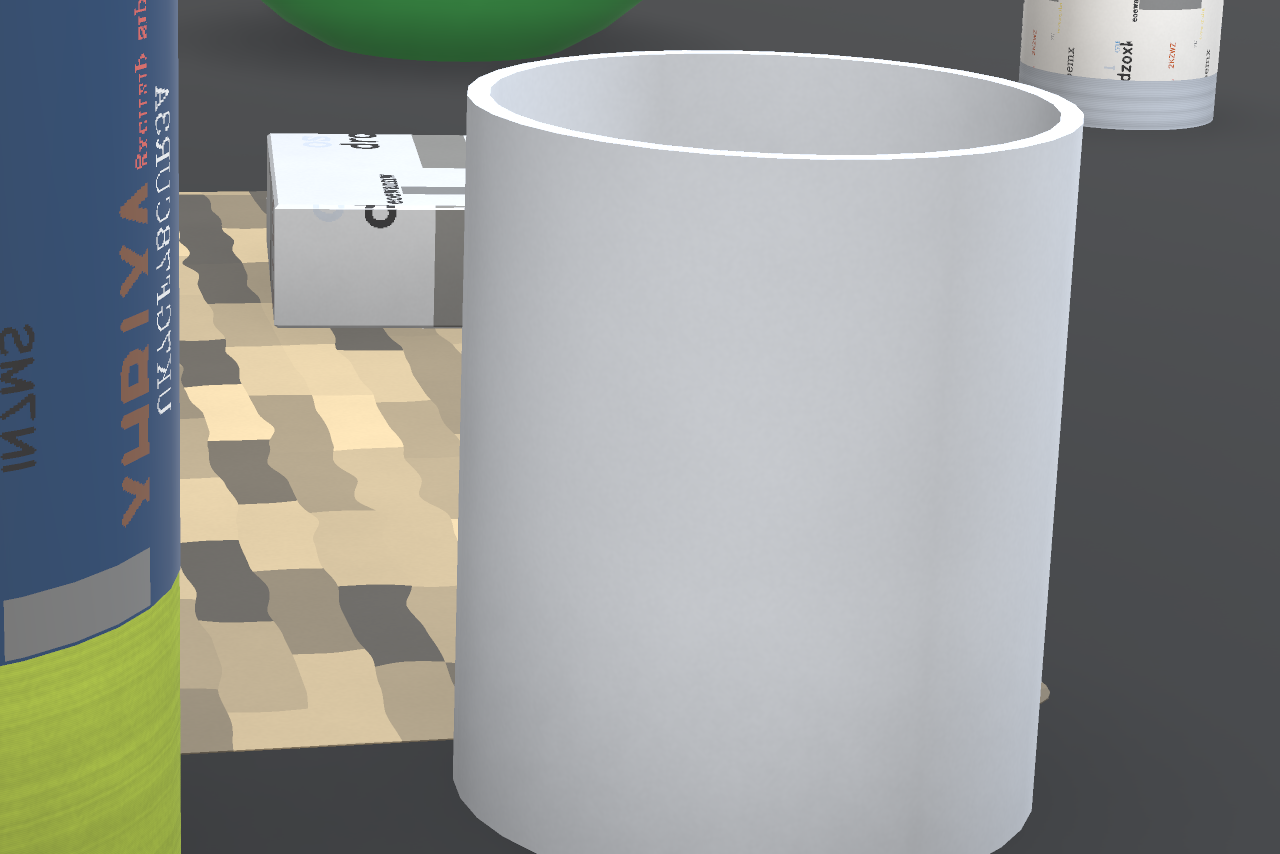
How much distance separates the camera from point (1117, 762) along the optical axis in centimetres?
45.2

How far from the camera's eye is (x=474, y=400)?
412 millimetres

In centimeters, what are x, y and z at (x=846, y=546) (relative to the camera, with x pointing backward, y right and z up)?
(-39.1, 2.6, -1.5)

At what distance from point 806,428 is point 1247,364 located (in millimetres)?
313

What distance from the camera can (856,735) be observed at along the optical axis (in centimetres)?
39.9

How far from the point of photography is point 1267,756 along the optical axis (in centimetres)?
45.7

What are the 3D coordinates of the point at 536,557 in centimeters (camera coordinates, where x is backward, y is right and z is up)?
(-40.3, -1.3, -1.7)

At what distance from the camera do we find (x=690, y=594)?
0.39m

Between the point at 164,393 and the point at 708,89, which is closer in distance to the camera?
the point at 164,393

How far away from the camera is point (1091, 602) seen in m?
0.52

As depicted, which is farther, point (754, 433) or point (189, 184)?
point (189, 184)

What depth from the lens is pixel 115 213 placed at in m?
0.36

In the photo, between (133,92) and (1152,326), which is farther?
(1152,326)

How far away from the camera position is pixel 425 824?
422mm

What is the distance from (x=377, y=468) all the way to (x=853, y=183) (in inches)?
8.56

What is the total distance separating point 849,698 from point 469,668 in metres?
0.06

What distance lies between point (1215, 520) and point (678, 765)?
197 mm
